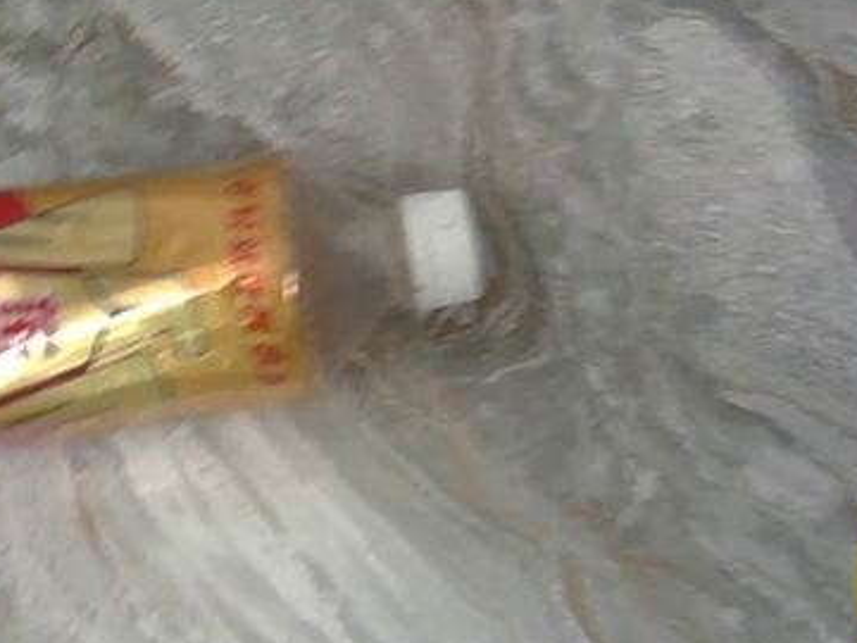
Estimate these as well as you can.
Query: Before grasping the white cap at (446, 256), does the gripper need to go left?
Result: nope
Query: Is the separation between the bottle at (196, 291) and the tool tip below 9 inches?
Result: yep
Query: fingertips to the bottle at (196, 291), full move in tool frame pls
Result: 4.6 centimeters left, 4.0 centimeters down, 11.7 centimeters forward
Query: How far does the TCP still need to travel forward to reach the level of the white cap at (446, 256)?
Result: about 13.4 centimeters
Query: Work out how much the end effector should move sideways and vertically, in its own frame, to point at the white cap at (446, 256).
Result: 1.3 centimeters right, 4.0 centimeters down
